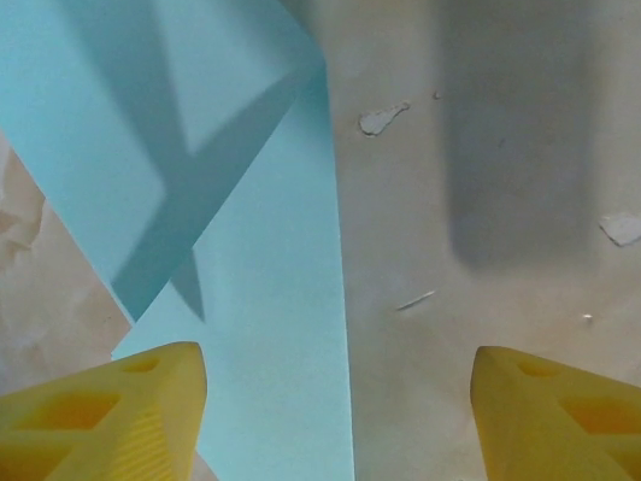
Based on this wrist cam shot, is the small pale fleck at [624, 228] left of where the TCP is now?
No.
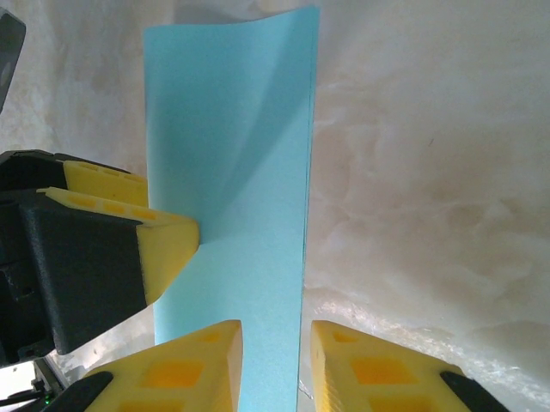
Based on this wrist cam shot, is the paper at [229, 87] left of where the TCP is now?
Yes.
